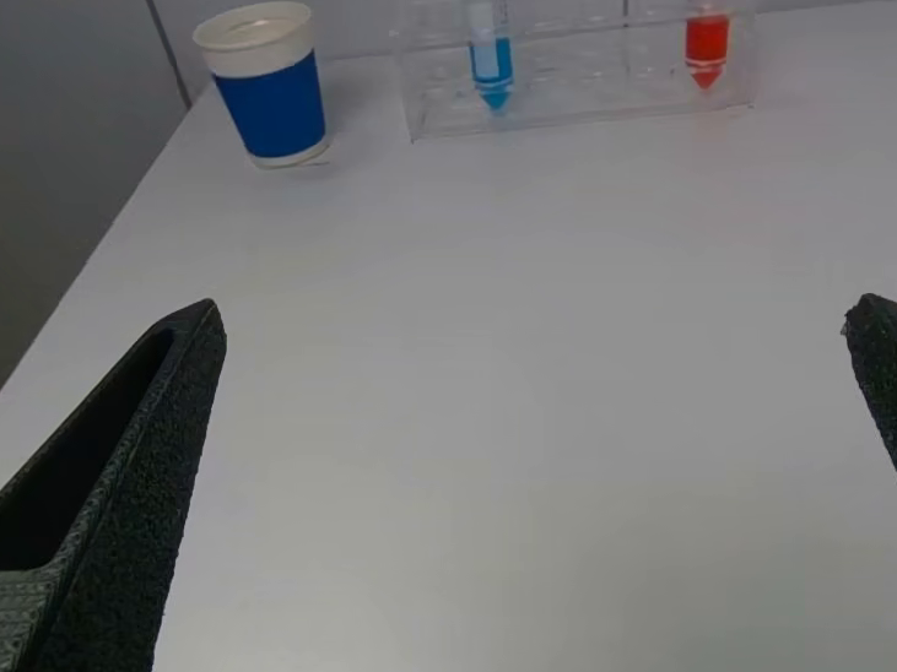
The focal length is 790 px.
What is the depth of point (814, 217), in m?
0.454
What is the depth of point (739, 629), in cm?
27.9
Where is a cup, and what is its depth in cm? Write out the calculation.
Location: (253, 39)
Endpoints: (249, 5), (271, 167)
Size in the image = sqrt((271 - 249)^2 + (167 - 5)^2) = 163 px
Actual size: about 11.4 cm
Depth = focal length * actual size / size in the image = 790 * 11.4 / 163 = 55.3 cm
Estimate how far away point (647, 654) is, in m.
0.277
